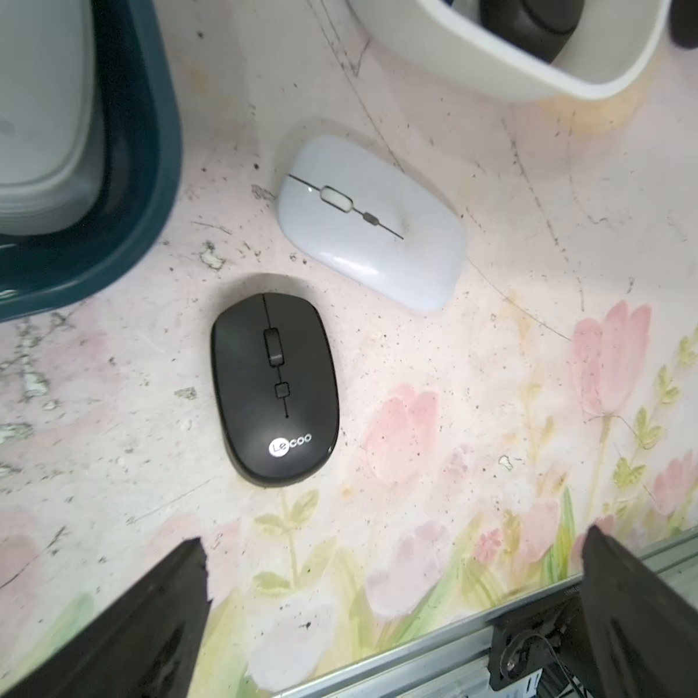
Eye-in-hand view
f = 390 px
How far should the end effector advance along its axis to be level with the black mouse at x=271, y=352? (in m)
0.102 m.
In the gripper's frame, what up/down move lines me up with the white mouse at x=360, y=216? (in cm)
5.2 cm up.
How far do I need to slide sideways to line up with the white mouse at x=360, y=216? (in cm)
1.8 cm to the left.
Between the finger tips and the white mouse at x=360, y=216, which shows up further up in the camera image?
The white mouse at x=360, y=216.
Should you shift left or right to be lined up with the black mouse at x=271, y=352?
Left.
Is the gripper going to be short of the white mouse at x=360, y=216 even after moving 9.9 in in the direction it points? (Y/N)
N.
